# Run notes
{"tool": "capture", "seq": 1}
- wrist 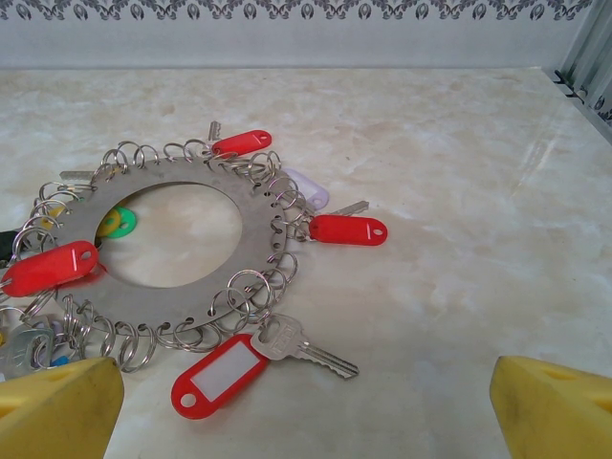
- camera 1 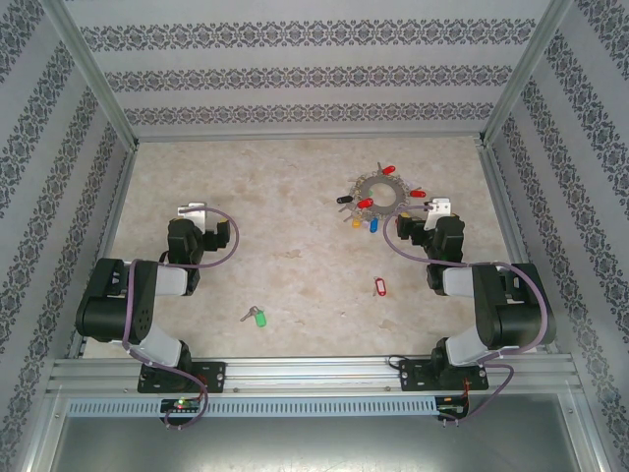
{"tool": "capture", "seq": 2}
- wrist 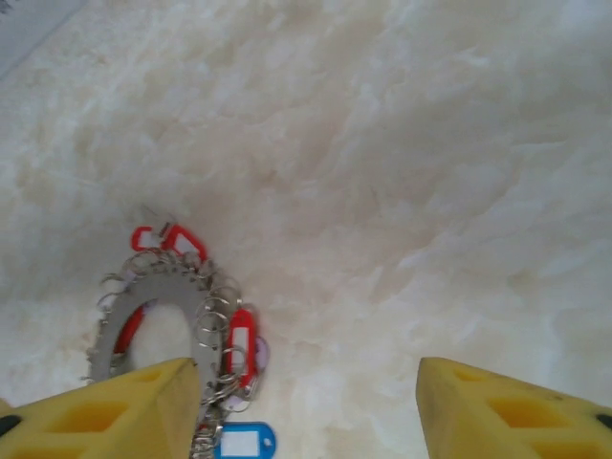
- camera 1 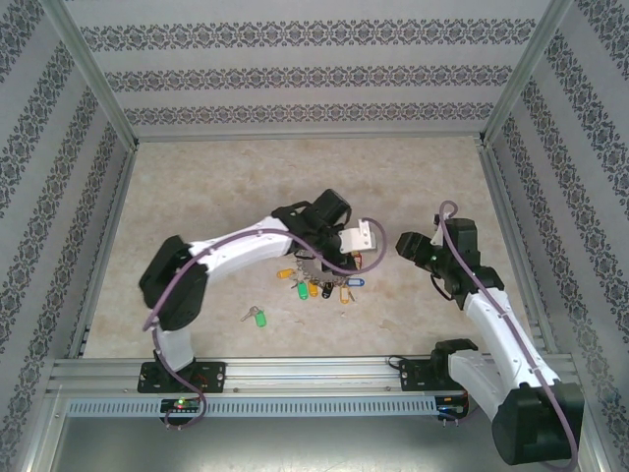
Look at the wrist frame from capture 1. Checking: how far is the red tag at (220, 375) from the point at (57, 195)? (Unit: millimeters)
186 millimeters.
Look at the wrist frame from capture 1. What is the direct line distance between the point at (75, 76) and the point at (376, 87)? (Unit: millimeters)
306 millimeters.
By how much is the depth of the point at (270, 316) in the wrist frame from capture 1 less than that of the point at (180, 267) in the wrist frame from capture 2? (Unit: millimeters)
94 millimeters.
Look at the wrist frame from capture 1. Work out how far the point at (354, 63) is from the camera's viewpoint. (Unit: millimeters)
422 millimeters.
